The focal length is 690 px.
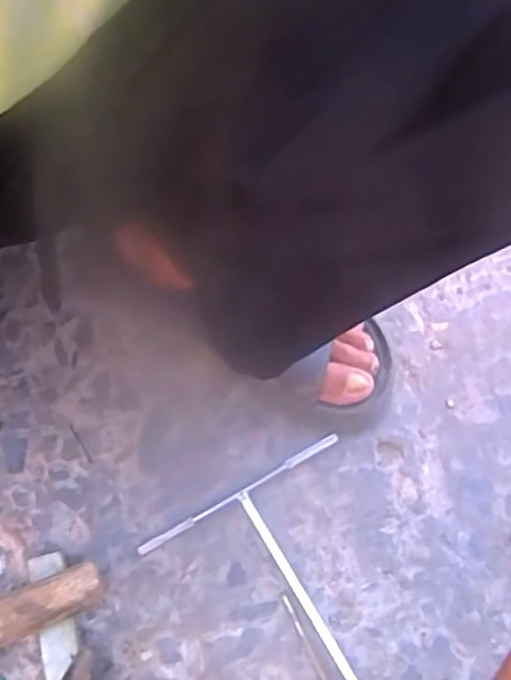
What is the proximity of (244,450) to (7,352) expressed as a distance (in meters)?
0.219

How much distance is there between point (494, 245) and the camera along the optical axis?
286 mm

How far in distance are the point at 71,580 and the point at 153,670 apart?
3.71 inches

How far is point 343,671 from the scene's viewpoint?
19.22 inches

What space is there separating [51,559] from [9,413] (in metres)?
0.129

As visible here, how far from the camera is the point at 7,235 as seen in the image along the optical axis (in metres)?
0.386

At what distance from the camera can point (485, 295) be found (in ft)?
2.109

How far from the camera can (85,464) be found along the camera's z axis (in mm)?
535

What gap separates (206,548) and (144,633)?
0.078 meters

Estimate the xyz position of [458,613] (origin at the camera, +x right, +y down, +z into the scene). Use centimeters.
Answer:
(15.0, 20.6, 51.9)

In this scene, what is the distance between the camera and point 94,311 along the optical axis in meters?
0.592

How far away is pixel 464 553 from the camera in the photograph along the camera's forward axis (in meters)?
0.538

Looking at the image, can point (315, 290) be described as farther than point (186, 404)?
No

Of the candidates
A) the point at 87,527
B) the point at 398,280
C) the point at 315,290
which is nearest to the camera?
the point at 398,280

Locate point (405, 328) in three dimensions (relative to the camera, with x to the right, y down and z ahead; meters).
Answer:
(0.127, -0.007, 0.616)

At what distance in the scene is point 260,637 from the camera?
0.497 meters

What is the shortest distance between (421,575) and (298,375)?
0.587ft

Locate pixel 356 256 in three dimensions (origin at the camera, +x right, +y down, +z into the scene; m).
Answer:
(0.046, -0.037, 0.334)

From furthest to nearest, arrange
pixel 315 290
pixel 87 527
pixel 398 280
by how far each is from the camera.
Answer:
pixel 87 527
pixel 315 290
pixel 398 280

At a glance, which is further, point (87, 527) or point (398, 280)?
point (87, 527)

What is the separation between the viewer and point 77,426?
551 mm

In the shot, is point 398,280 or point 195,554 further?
point 195,554

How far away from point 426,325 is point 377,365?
0.077 metres
